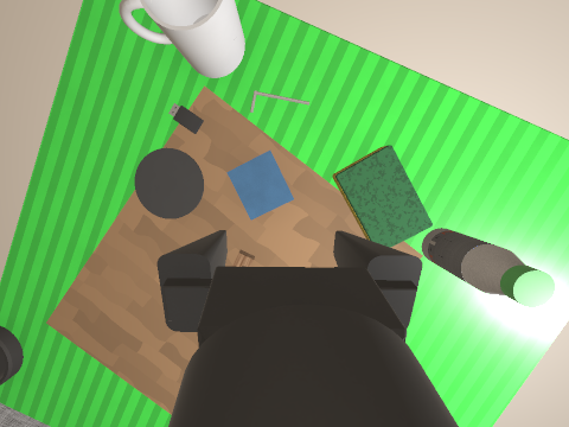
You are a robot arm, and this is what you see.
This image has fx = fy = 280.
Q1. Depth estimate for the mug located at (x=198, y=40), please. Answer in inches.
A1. I'd say 9.2 inches.

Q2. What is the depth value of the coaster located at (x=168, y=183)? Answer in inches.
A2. Close to 13.3 inches.

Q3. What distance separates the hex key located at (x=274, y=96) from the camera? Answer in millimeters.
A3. Roughly 328 millimeters from the viewpoint.

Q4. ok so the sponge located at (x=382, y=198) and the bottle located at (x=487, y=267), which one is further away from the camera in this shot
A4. The sponge is the farther one.

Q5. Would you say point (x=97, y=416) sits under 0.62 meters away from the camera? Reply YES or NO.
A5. YES

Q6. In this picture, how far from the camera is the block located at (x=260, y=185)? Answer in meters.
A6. It's 0.306 meters away.

